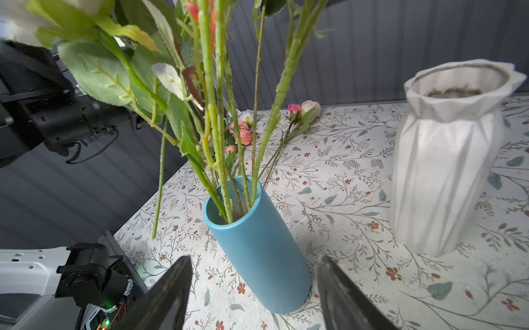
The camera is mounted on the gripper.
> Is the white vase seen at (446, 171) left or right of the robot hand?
right
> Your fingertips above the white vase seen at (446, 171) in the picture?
no
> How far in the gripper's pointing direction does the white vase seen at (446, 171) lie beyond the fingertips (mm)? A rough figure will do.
92
